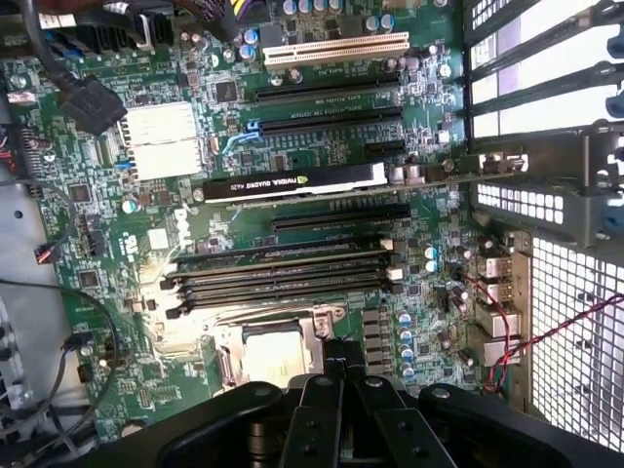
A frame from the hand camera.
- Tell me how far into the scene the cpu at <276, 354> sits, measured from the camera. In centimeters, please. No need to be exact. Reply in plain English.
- The camera is separated from the cpu at <276, 354> by 27 centimeters.
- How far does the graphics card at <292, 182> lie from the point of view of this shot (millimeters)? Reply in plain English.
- From where the picture was taken, the graphics card at <292, 182> is about 183 millimeters away.
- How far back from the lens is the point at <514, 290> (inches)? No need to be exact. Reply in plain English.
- Seen from the camera, the point at <514, 290> lies at a depth of 10 inches.
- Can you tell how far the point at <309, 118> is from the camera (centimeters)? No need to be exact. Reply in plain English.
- The point at <309, 118> is at a depth of 24 centimeters.
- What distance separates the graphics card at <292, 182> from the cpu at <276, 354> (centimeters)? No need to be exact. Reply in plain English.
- The vector from the graphics card at <292, 182> to the cpu at <276, 354> has a length of 14 centimeters.
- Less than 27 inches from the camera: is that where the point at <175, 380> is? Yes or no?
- yes
